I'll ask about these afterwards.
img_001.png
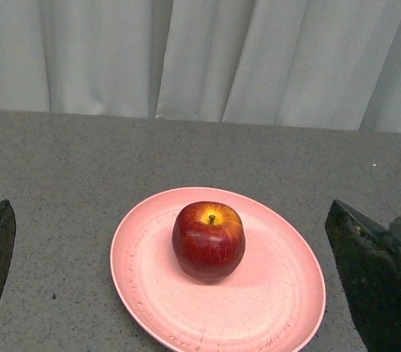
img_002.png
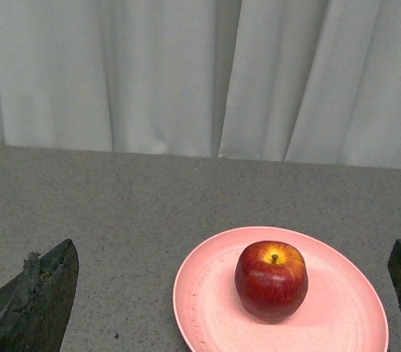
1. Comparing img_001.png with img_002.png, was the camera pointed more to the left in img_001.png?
no
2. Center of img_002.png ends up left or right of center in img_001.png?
left
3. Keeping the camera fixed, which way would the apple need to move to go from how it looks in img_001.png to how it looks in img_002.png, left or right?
right
